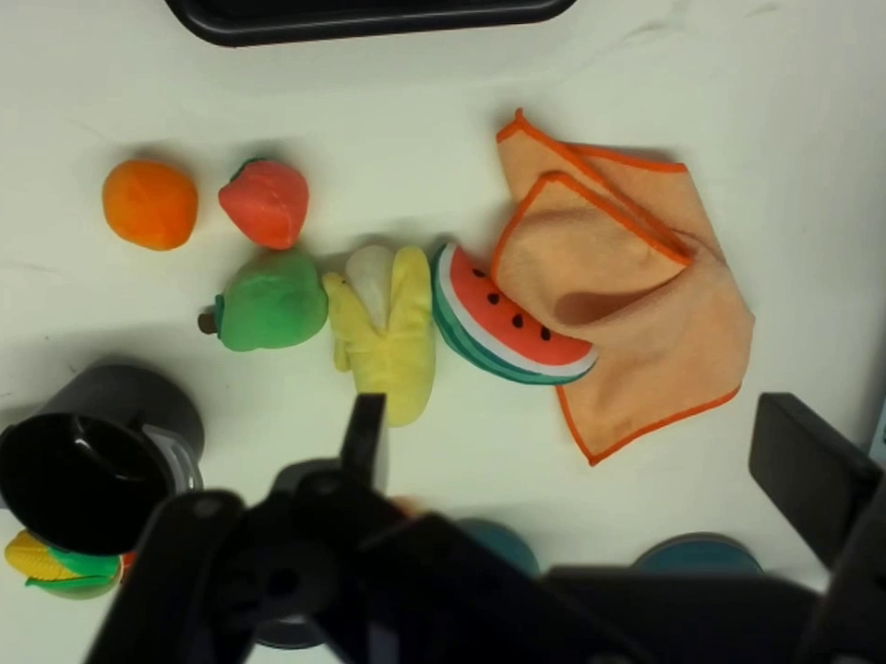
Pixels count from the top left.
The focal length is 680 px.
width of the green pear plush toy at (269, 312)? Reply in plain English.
Around 7.8cm across.
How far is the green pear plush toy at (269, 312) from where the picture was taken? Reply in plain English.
Roughly 41.9cm.
